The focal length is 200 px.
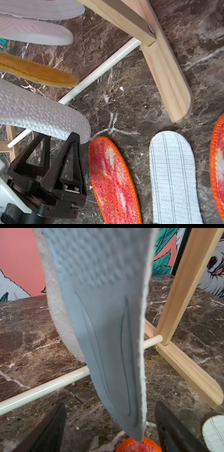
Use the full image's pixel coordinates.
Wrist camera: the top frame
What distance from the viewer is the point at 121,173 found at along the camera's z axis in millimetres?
293

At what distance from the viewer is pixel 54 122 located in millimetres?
255

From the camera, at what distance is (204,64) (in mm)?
255

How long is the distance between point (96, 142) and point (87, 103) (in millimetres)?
72

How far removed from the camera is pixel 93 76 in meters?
0.320

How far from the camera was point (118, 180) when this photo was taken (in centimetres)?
29.6

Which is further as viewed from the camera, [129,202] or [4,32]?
[129,202]

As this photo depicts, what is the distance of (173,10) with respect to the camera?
0.921ft

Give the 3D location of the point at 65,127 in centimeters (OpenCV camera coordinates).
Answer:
(-6.6, 2.1, 26.5)

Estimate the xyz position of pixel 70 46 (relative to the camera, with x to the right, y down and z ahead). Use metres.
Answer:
(-0.085, -0.124, 0.391)

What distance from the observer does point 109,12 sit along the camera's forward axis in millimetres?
201

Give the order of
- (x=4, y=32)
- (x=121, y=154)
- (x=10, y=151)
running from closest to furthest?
(x=4, y=32) → (x=121, y=154) → (x=10, y=151)

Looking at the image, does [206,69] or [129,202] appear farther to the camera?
[129,202]

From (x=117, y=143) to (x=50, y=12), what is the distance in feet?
0.741

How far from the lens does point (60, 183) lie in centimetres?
22.2

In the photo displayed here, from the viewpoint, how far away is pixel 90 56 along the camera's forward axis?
359mm

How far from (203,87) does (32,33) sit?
8.98 inches

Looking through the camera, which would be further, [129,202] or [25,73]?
[129,202]

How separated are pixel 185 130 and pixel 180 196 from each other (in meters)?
0.073

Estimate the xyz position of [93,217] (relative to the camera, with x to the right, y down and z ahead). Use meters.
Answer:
(-0.033, 0.166, 0.326)

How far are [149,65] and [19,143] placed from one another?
382 millimetres

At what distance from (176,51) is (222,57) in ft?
0.159

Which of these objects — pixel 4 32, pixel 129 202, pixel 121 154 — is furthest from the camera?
pixel 121 154
